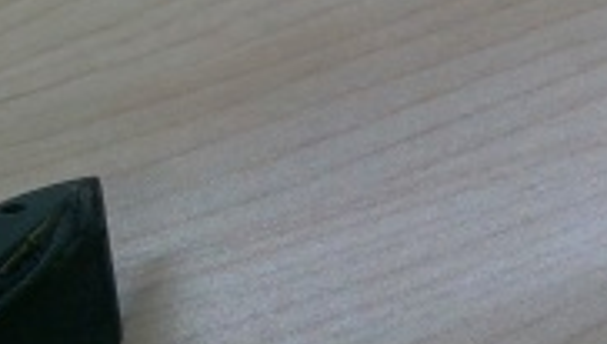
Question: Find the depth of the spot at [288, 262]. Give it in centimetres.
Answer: 10.2 centimetres

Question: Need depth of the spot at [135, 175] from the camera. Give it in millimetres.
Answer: 111 millimetres

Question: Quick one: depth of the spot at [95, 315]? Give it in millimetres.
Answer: 84 millimetres

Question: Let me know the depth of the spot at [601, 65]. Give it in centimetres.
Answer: 10.9 centimetres

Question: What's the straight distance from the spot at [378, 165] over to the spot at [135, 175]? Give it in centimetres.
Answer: 3.6 centimetres

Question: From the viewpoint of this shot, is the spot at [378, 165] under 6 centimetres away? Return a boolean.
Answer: false

